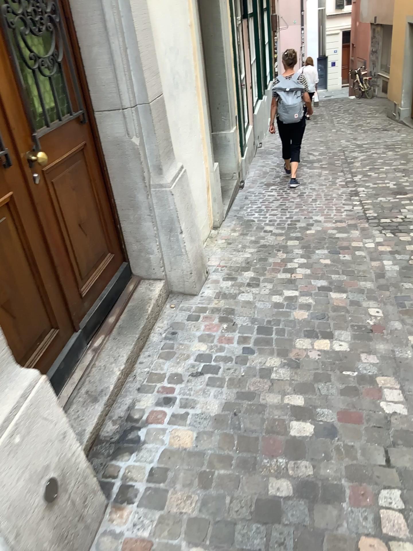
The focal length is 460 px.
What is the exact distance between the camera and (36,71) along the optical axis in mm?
2068

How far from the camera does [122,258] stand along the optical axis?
3.04 metres

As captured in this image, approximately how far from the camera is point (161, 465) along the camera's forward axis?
1.86 m

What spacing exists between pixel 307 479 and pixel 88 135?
6.62ft

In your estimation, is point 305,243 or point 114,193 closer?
point 114,193

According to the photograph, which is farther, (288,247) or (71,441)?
(288,247)

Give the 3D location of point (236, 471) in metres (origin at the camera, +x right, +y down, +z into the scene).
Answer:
(0.12, 0.79, 1.80)

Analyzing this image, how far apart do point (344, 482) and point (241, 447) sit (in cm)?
42

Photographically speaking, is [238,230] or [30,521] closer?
[30,521]

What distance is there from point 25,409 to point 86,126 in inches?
66.7

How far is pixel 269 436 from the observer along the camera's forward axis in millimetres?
1953

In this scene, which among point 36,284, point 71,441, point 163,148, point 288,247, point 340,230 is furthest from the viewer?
point 340,230

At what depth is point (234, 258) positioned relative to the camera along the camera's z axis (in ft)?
12.2

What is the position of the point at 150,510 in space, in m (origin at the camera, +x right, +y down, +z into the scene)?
(-0.20, 0.88, 1.67)

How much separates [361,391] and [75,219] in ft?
5.48

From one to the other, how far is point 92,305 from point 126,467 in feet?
3.26

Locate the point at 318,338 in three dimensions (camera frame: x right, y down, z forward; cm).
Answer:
(64, 39, 260)

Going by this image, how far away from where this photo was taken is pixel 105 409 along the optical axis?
84.6 inches

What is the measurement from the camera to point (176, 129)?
3.38m

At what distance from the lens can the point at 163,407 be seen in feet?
7.12

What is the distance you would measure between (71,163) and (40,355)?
971mm

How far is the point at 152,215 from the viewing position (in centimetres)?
291

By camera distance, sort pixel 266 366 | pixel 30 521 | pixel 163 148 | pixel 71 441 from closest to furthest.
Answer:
pixel 30 521 → pixel 71 441 → pixel 266 366 → pixel 163 148
